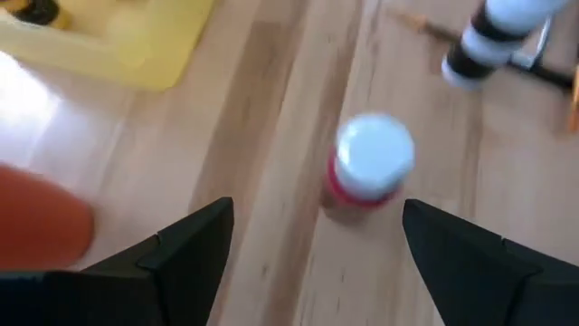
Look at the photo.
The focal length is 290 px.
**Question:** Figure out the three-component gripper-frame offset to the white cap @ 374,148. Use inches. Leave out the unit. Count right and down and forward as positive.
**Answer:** 0.8, -1.0, 0.1

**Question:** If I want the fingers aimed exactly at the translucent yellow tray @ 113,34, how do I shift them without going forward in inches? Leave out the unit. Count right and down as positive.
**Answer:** -6.5, -3.0

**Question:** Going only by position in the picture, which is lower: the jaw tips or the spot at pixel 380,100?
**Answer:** the jaw tips

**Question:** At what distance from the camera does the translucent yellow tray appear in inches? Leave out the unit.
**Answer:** 9.9

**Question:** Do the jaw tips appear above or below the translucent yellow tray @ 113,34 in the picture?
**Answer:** below

